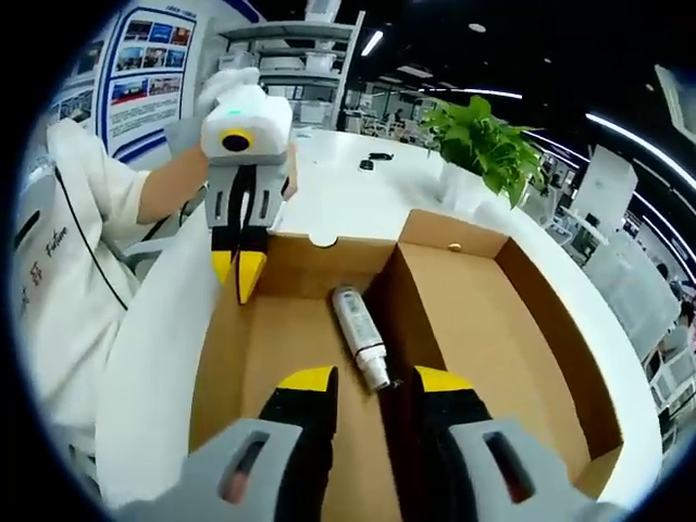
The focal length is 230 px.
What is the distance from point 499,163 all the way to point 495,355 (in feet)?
1.634

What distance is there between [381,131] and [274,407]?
540.6cm

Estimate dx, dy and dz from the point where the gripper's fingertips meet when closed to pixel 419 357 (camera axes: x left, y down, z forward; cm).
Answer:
(-3.1, 1.7, 4.2)

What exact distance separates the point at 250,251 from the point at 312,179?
1.448 ft

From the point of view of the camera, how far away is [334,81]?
171.1cm

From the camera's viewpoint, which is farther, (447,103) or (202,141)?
(447,103)

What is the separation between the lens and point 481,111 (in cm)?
41.6

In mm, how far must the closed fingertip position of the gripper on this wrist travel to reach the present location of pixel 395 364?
89

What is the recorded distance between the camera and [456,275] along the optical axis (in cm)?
22.0

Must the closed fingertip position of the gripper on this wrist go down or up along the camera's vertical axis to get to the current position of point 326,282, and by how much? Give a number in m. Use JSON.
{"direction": "up", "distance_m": 0.038}

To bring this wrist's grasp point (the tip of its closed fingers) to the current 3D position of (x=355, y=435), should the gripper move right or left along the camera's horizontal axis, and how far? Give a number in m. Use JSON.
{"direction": "left", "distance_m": 0.021}

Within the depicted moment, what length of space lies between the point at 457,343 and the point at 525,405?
0.080 metres

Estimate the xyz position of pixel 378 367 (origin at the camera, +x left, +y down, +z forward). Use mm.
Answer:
(-11, 91, 193)

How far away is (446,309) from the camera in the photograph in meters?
0.179

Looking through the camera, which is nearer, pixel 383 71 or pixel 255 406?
pixel 255 406

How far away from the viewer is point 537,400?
12.2 centimetres

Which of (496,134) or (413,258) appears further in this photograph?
(496,134)

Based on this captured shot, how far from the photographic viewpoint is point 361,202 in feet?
1.652

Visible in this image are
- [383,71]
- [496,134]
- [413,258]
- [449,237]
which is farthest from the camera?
[383,71]

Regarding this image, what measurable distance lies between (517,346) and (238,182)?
294mm

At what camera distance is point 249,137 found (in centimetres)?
13.6

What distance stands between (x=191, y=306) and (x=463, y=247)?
0.341 m

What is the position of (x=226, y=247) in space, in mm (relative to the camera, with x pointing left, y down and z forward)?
(120, -16, 170)

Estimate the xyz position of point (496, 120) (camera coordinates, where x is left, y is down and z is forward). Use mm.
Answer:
(-329, -370, 425)

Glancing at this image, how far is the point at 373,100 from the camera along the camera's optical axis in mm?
4329

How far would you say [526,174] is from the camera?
44.8cm

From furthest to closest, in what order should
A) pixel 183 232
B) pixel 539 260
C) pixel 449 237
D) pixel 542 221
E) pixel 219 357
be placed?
pixel 542 221, pixel 539 260, pixel 183 232, pixel 449 237, pixel 219 357
